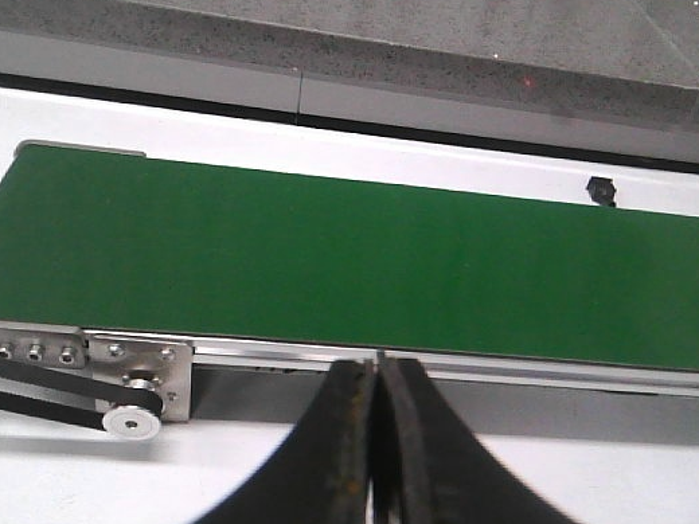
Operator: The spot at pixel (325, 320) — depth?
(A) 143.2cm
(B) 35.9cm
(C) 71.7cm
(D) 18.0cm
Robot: B
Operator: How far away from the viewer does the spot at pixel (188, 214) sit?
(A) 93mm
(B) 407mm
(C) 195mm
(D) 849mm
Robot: B
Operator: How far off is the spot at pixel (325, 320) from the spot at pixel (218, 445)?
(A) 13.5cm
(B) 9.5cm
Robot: B
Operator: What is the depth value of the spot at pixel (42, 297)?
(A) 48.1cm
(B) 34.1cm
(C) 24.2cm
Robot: B
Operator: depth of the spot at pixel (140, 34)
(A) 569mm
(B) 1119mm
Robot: A
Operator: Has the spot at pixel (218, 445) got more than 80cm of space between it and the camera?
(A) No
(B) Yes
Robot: A
